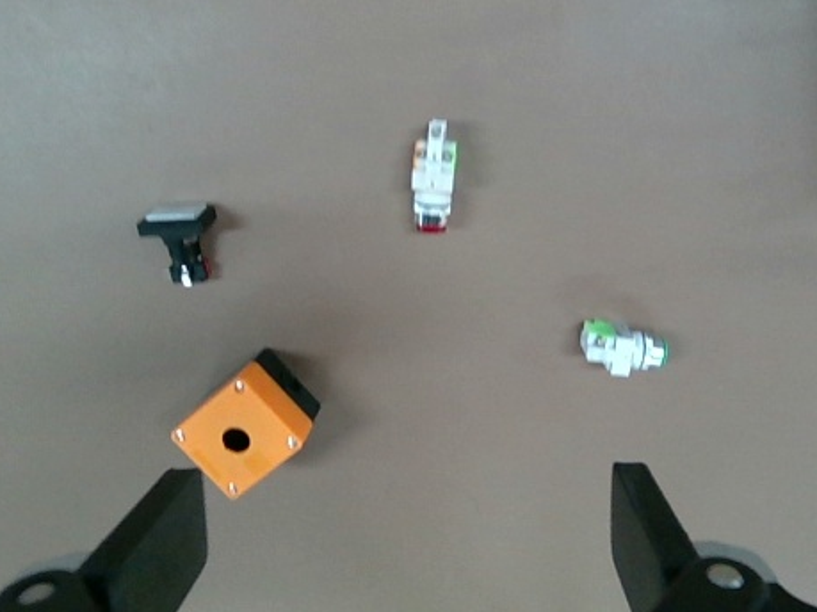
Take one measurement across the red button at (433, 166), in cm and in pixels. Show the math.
Physical size ≈ 8.4 cm
Endpoints: (428, 232), (438, 119)
Size in pixels = sqrt((438 - 428)^2 + (232 - 119)^2) = 113 px
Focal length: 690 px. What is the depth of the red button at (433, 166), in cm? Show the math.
Depth = focal length * physical size / size in pixels = 690 * 8.4 / 113 = 51.3 cm
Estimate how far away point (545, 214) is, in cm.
53.5
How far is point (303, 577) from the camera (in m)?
0.618
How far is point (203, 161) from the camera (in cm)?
54.0
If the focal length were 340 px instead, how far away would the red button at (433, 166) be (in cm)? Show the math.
Depth = focal length * physical size / size in pixels = 340 * 8.4 / 113 = 25.3 cm
